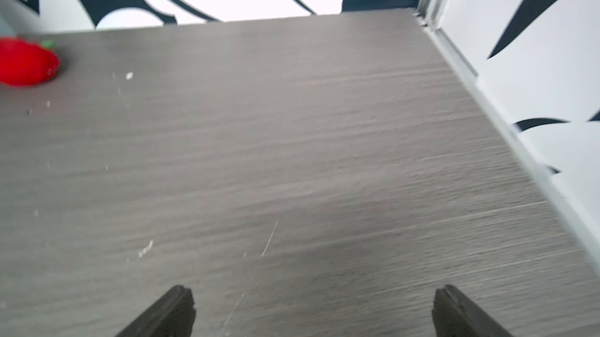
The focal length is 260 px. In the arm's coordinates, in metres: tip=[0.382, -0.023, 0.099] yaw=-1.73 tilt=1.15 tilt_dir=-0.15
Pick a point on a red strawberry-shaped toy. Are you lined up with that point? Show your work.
Red strawberry-shaped toy: at (16, 59)
Where the gripper would land if it went straight down: (324, 331)
Gap right in the image ≈ -0.333 m
Gap up in the image ≈ 0.224 m
Image right, in the arm's axes = (cos(yaw), sin(yaw)) = (cos(-1.73), sin(-1.73)) = (-0.159, -0.987)
Image up, in the arm's axes = (-sin(yaw), cos(yaw)) = (0.987, -0.159)
Move = gap right · image right + gap up · image up = -0.333 · (-0.159, -0.987) + 0.224 · (0.987, -0.159) = (0.274, 0.293) m
Goal = tip + move = (0.382, -0.023) + (0.274, 0.293) = (0.656, 0.270) m
Length of the move = √(0.274² + 0.293²) = 0.401 m
Lined up (within 0.02 m)? 0.401 ≥ 0.02, so no
